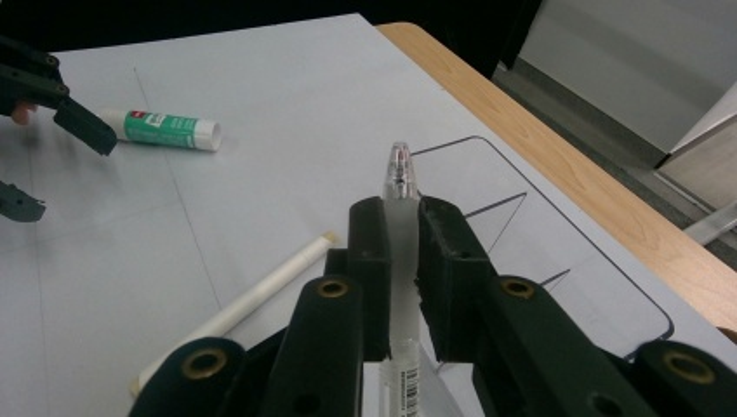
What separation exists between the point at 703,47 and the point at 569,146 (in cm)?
117.1

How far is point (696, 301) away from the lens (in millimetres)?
305

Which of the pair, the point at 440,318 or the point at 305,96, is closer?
the point at 440,318

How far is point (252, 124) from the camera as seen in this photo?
0.35 meters

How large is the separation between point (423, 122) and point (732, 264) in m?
1.32

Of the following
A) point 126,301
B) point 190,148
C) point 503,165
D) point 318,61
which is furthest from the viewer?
point 318,61

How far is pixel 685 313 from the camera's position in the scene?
0.894 ft

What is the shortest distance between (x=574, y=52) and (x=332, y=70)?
1426 millimetres

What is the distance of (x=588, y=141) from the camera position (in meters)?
1.46

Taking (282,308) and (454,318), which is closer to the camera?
(454,318)

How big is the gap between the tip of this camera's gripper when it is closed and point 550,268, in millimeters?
126

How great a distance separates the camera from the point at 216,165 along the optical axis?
1.025ft

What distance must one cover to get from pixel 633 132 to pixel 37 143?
1681 millimetres

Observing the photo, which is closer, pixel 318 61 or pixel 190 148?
pixel 190 148

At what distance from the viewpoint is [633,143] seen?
1.40 metres

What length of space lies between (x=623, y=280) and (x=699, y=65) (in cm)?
145.2

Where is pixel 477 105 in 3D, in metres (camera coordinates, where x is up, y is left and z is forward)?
(0.125, -0.132, 0.452)

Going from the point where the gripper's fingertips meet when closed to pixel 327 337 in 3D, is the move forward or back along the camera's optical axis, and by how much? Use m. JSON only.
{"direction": "back", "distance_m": 0.052}

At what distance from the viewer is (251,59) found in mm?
417

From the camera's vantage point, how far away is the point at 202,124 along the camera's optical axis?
0.31 meters

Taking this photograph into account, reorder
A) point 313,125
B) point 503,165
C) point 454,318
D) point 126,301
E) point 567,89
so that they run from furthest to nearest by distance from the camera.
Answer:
point 567,89, point 313,125, point 126,301, point 503,165, point 454,318

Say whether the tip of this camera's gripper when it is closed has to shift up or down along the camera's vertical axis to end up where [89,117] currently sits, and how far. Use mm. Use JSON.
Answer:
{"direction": "up", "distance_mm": 72}

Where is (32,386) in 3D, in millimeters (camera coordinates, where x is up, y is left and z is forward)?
(-94, 177, 198)

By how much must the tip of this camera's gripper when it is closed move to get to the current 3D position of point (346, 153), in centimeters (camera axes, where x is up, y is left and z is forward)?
(5.8, 2.7, 22.8)

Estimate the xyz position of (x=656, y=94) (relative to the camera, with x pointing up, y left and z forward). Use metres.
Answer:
(0.396, -1.001, 1.294)

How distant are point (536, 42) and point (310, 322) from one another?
1836mm

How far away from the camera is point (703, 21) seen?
1131mm
